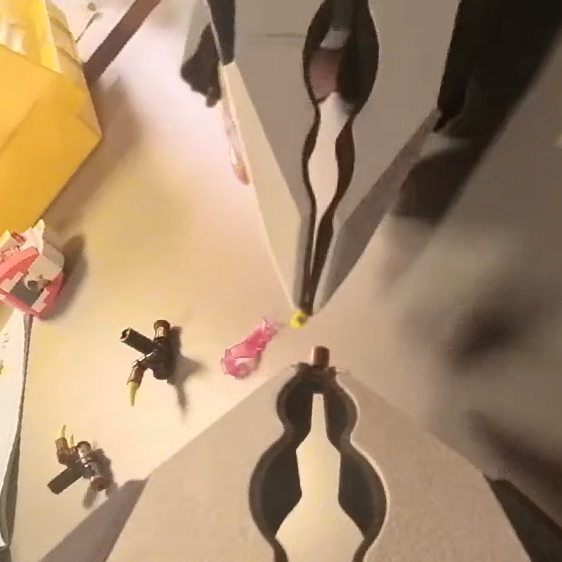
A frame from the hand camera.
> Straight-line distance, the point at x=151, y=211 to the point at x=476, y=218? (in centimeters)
22.6 cm
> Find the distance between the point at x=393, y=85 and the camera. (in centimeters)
17.0 cm
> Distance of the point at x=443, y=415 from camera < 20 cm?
yes
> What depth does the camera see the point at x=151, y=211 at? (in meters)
0.364 m
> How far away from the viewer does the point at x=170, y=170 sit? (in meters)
0.377 m
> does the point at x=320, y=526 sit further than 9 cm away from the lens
yes
